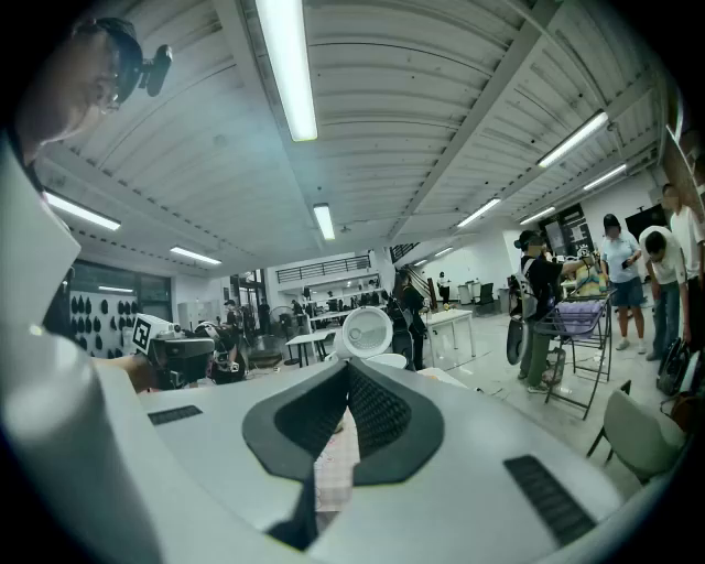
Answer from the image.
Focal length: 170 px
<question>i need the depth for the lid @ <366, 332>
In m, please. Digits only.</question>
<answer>0.84</answer>
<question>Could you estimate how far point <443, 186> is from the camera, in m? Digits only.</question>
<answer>2.47</answer>
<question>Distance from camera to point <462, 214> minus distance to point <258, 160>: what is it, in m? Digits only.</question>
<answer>1.91</answer>
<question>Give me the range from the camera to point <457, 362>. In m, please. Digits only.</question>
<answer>2.21</answer>
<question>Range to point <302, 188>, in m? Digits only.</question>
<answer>1.98</answer>
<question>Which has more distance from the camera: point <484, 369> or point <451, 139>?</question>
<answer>point <484, 369></answer>
